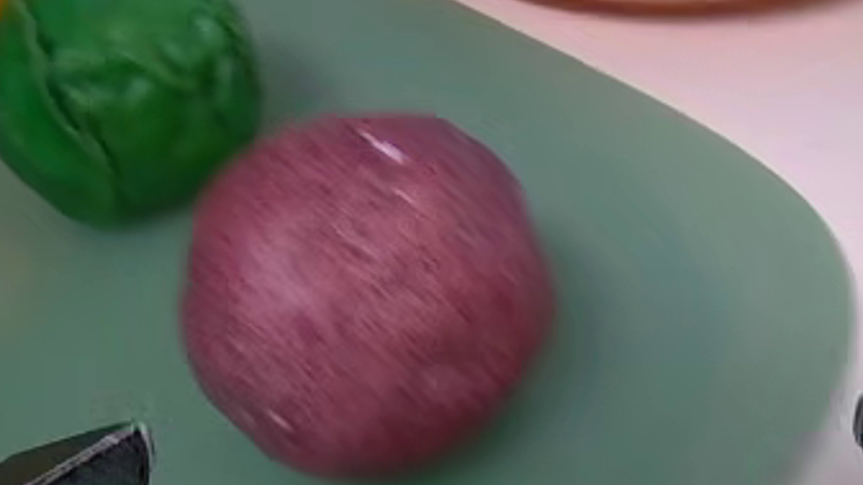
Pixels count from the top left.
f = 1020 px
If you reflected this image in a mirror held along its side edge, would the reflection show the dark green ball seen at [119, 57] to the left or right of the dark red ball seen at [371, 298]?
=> Right
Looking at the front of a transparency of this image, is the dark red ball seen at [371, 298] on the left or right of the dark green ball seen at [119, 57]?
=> Right
